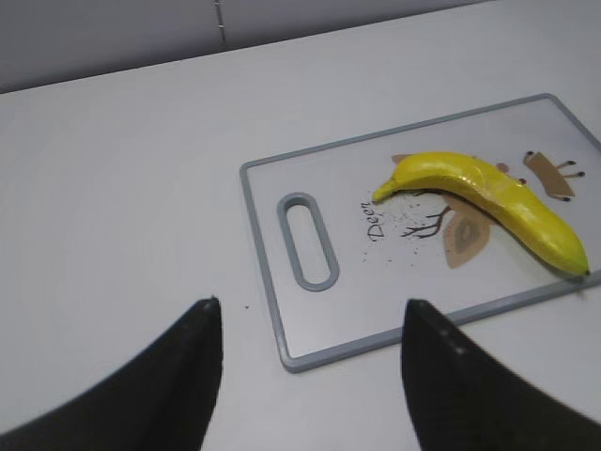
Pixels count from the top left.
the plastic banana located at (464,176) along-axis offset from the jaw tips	286 mm.
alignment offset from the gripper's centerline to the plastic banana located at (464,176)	Right by 137 mm; down by 41 mm.
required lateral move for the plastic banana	Right.
